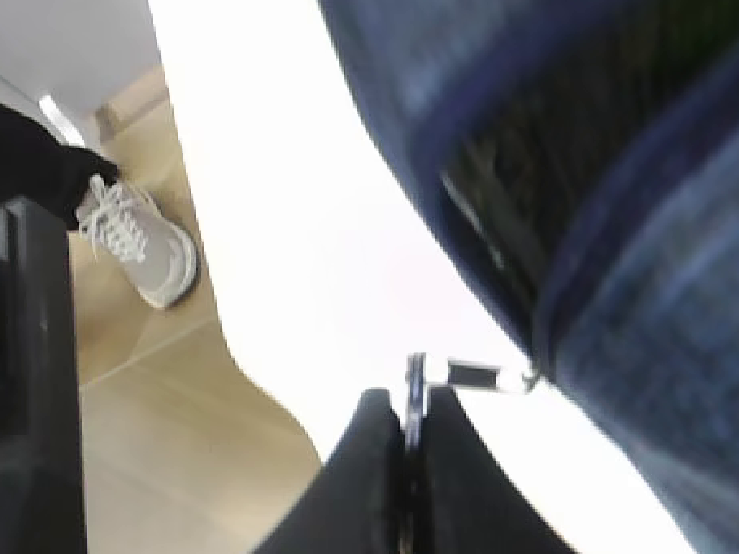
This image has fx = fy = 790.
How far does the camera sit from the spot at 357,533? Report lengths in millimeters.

79 millimeters.

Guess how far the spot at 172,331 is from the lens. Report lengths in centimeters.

116.2 centimeters.

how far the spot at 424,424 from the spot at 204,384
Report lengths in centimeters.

103.6 centimeters.

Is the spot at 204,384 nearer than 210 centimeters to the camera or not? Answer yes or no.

Yes.

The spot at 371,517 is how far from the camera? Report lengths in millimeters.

82 millimeters.

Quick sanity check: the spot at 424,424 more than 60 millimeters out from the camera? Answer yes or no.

Yes.

